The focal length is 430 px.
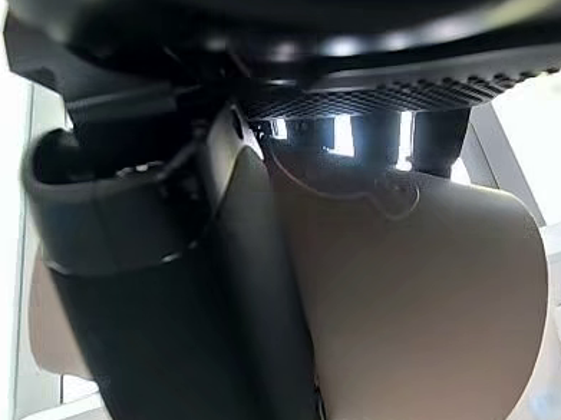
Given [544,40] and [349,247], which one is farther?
[349,247]

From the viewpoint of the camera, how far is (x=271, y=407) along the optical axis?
0.063 m

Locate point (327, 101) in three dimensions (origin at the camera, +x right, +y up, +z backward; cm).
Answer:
(0.8, 1.8, -7.0)

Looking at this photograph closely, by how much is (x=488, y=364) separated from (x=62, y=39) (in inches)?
3.63

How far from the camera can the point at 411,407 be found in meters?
0.087

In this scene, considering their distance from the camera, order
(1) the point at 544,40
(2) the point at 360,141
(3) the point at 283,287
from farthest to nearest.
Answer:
1. (2) the point at 360,141
2. (3) the point at 283,287
3. (1) the point at 544,40

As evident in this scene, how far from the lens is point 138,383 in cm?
5.9

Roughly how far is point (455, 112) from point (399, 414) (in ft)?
0.262

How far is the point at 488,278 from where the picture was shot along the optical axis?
0.088 m

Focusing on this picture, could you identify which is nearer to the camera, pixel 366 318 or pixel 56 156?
pixel 56 156

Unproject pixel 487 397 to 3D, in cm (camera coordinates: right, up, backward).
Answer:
(4.4, -4.0, -8.6)

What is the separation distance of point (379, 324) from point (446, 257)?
21 mm

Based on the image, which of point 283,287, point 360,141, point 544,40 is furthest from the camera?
point 360,141

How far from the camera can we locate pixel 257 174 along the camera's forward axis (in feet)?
0.243

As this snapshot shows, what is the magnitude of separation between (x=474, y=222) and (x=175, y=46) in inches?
2.84

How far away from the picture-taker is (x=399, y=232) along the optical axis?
0.294 feet

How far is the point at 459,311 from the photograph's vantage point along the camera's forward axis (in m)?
0.087

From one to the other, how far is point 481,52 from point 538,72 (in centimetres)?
1.2

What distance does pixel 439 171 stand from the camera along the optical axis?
12.9 cm

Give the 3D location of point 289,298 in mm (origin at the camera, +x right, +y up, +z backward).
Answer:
(2, -16, -76)

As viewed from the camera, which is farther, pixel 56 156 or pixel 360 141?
pixel 360 141

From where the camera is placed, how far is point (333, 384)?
3.40 inches
